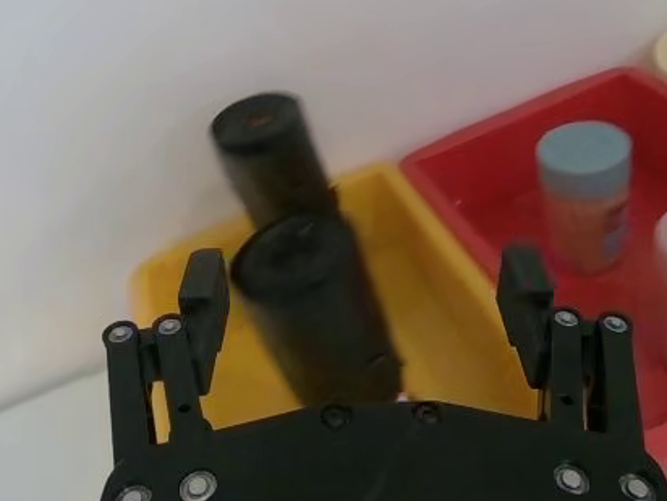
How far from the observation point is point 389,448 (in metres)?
0.11

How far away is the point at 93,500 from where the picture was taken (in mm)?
368

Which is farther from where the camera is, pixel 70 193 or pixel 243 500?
pixel 70 193

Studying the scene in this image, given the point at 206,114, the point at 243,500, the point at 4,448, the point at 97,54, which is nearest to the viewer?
the point at 243,500

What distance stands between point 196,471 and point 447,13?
340 mm

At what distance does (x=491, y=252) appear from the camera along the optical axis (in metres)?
0.34

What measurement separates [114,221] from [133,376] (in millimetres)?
250

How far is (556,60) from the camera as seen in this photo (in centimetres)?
43.1

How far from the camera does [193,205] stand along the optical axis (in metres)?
0.39

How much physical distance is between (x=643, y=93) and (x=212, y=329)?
1.264 ft

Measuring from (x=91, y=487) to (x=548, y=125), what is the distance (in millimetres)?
372

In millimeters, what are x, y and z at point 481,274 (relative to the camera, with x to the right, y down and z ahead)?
(76, 12, 328)

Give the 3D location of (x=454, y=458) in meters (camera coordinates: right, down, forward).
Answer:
(0.021, 0.036, 0.112)

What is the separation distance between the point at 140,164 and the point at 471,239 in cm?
19.0

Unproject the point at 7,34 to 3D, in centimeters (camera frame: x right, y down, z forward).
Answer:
(-15.5, -10.3, 29.9)

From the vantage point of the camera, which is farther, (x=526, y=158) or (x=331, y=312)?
(x=526, y=158)

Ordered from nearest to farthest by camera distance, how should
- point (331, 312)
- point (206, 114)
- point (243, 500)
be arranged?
point (243, 500), point (331, 312), point (206, 114)

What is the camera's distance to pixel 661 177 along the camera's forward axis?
44.2 cm

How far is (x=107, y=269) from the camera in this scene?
397 mm

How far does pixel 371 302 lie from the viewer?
234 millimetres

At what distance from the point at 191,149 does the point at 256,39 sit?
2.87 inches

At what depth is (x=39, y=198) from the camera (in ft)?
1.15
